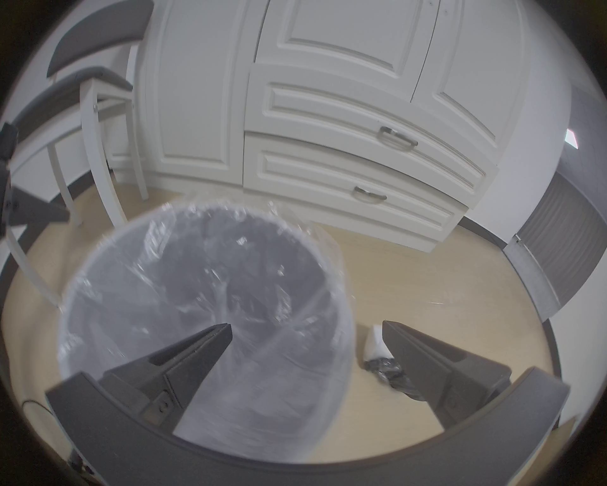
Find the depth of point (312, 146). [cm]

40

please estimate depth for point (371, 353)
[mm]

258

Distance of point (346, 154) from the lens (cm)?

40

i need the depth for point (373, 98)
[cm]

29

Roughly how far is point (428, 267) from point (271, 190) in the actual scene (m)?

0.66

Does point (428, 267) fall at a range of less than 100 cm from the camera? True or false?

True

